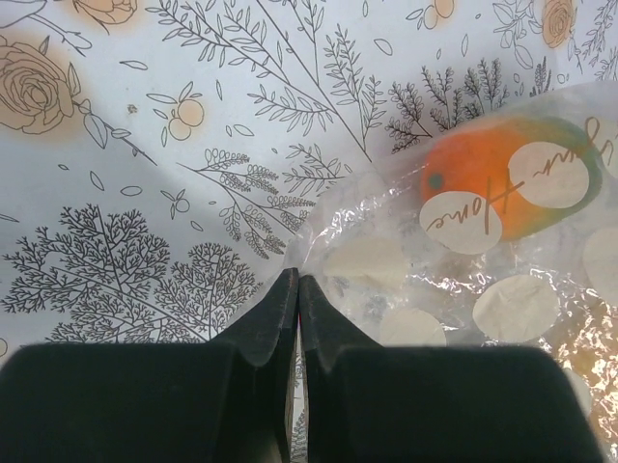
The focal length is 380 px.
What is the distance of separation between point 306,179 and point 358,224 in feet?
0.10

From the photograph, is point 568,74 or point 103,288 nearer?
point 103,288

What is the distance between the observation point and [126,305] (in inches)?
6.19

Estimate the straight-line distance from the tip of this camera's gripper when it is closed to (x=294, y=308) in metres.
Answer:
0.04

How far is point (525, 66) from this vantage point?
0.704 ft

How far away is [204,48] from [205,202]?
0.06 metres

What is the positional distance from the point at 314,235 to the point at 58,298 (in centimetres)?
10.6

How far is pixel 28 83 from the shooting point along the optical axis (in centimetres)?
11.9

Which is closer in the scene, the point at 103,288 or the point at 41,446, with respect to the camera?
the point at 41,446

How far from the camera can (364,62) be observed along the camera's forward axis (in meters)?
0.17

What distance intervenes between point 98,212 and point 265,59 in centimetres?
8.7

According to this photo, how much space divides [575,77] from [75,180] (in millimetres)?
286

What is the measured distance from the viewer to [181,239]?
0.521 ft

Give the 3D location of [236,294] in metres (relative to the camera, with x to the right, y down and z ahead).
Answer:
(-0.031, 0.028, 0.179)

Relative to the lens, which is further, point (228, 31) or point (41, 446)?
point (228, 31)

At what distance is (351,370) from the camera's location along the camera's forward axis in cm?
3.2

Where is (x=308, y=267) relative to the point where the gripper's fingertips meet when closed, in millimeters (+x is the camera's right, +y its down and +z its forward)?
(4, -4, 14)

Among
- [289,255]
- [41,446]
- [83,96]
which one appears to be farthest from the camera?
[289,255]

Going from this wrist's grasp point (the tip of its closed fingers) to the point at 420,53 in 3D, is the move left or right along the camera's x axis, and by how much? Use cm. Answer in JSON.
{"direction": "right", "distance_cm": 5.9}

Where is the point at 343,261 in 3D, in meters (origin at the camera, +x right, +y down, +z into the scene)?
(0.018, 0.012, 0.163)

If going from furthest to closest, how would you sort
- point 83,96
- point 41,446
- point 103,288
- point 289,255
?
point 289,255
point 103,288
point 83,96
point 41,446

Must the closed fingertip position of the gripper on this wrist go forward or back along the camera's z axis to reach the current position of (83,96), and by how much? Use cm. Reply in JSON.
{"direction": "back", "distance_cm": 2.2}

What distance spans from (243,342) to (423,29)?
170 mm

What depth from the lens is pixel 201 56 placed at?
13.9cm

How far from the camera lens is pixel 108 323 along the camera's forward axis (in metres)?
0.16

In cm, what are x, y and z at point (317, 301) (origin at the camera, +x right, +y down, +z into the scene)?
(0.4, 1.9, 10.8)

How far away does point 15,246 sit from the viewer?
0.436 ft
